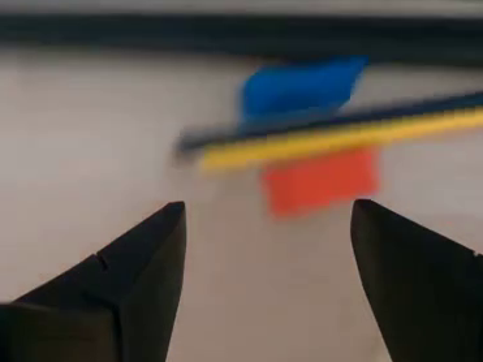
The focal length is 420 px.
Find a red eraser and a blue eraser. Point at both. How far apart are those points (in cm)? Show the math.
Red eraser: pixel (322, 184), depth ≈ 18.3 cm
Blue eraser: pixel (301, 85), depth ≈ 17.0 cm
Offset across the image ≈ 4.3 cm
Depth offset = 18.3 − 17.0 = 1.3 cm
Distance = √(offset across the image² + depth offset²) = √(4.3² + 1.3²) = 4.5 cm
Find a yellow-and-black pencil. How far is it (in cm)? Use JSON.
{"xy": [380, 132], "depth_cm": 17.9}
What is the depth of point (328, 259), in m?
0.184
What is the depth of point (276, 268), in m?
0.185
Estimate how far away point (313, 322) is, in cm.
18.4
